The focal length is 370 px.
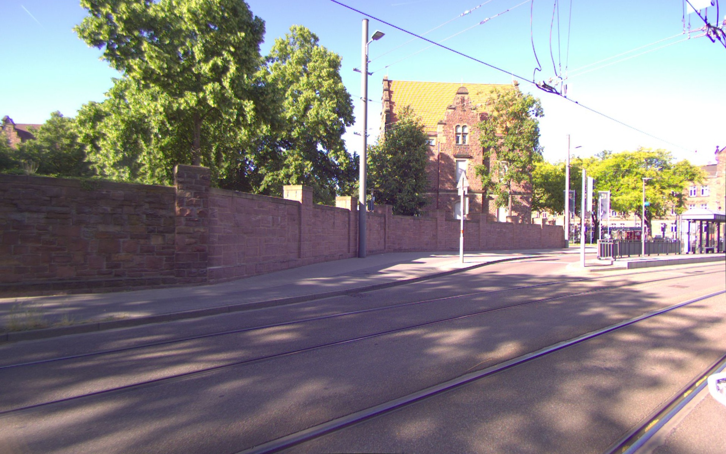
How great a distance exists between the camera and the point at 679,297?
8.84 meters

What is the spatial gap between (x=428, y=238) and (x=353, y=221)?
8363mm

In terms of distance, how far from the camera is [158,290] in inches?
319

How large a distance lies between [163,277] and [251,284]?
1975 mm

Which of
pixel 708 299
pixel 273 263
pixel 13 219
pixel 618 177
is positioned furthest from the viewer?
pixel 618 177

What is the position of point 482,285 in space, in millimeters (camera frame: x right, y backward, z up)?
(3232, -10280, -1489)

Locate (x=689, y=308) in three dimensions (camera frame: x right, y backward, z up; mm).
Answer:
(6605, -7588, -1538)

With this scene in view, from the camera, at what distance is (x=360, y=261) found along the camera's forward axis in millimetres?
14268

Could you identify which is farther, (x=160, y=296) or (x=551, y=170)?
(x=551, y=170)

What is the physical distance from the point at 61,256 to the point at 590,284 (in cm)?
1320

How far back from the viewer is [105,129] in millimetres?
14663

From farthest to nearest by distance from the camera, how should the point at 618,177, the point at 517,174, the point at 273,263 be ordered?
1. the point at 618,177
2. the point at 517,174
3. the point at 273,263

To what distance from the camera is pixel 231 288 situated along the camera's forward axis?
27.5 ft

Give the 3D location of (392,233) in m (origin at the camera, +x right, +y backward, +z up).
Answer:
(1.56, -21.84, -0.22)

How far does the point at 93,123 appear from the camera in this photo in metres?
16.9

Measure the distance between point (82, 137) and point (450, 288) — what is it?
56.8ft

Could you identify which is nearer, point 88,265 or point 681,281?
point 88,265

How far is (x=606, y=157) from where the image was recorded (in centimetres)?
5051

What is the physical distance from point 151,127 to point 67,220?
846cm

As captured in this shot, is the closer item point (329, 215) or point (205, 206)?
point (205, 206)

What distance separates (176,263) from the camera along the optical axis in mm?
8742

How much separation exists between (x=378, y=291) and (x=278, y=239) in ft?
14.0

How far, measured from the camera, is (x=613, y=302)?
26.2 feet
